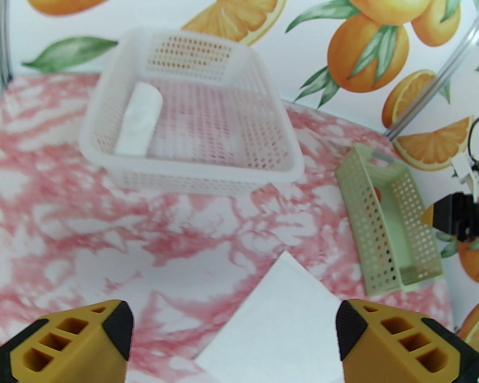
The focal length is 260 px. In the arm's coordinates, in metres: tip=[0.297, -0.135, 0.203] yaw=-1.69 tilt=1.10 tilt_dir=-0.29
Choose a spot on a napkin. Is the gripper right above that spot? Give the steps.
Napkin: at (280, 338)
Where the gripper would land: (164, 329)
Offset right in the image ≈ 0.144 m
Offset up in the image ≈ -0.012 m
Image right, in the arm's axes = (cos(yaw), sin(yaw)) = (cos(-1.69), sin(-1.69)) = (-0.119, -0.993)
Image up, in the arm's axes = (-sin(yaw), cos(yaw)) = (0.993, -0.119)
Move = offset right * image right + offset up * image up = 0.144 * (-0.119, -0.993) + (-0.012) * (0.993, -0.119) = (-0.029, -0.142) m
New position = tip + move = (0.297, -0.135) + (-0.029, -0.142) = (0.268, -0.277) m
Length of the move = sqrt((-0.029)^2 + (-0.142)^2) = 0.145 m
Lined up (within 0.02 m)? 0.145 >= 0.02, so no
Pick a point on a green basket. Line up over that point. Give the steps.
Green basket: at (391, 262)
Where the gripper would land: (164, 329)
Offset right in the image ≈ 0.311 m
Offset up in the image ≈ 0.069 m
Image right, in the arm's axes = (cos(yaw), sin(yaw)) = (cos(-1.69), sin(-1.69)) = (-0.119, -0.993)
Image up, in the arm's axes = (-sin(yaw), cos(yaw)) = (0.993, -0.119)
Move = offset right * image right + offset up * image up = 0.311 * (-0.119, -0.993) + 0.069 * (0.993, -0.119) = (0.032, -0.317) m
New position = tip + move = (0.297, -0.135) + (0.032, -0.317) = (0.329, -0.452) m
Length of the move = sqrt(0.032^2 + (-0.317)^2) = 0.319 m
Lined up before moving (within 0.02 m)? 0.319 >= 0.02, so no
